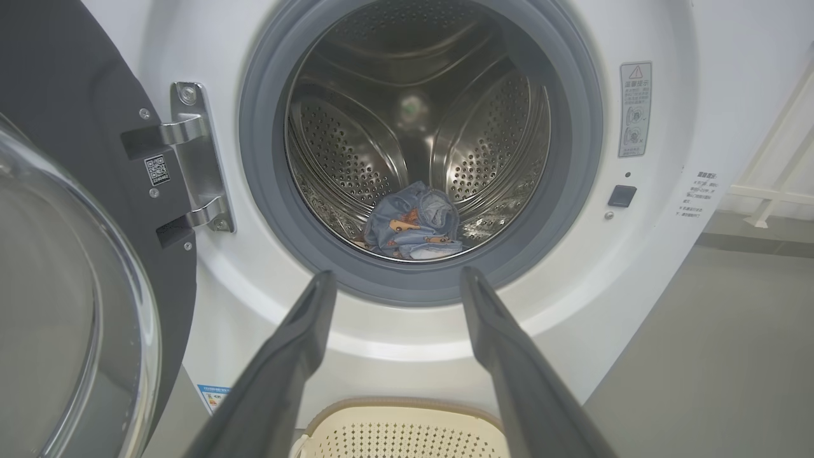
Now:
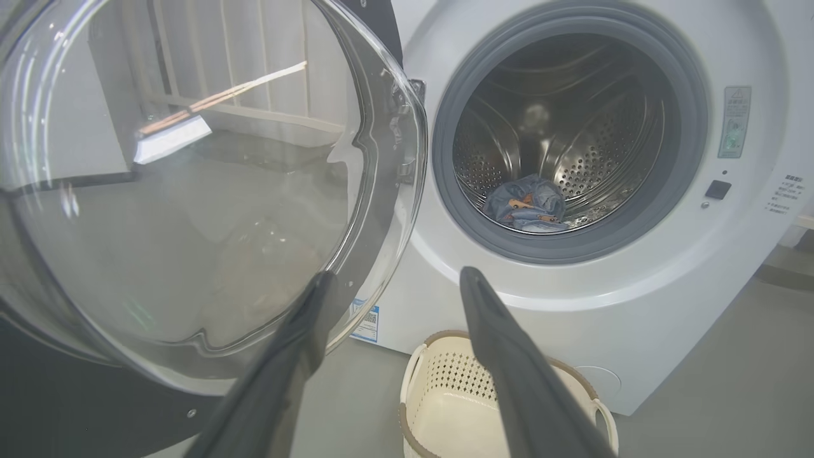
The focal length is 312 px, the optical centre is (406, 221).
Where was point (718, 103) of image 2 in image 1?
[615, 87]
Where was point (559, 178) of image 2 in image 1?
[452, 177]
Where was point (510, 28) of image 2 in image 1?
out of view
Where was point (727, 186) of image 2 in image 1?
[632, 190]
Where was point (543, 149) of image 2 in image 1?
[428, 147]
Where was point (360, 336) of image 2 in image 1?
hidden
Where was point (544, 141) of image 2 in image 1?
[428, 138]
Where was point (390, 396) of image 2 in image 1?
out of view
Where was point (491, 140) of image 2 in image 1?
[366, 144]
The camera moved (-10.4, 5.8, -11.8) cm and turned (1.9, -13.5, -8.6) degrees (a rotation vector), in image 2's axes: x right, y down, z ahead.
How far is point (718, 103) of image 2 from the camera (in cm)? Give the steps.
Same point in image 1: (615, 87)
Lens distortion: too large to triangulate
Estimated depth ≈ 31.4 cm
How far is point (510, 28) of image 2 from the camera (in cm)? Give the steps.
Same point in image 1: out of view, so can't triangulate
Estimated depth ≈ 33.0 cm
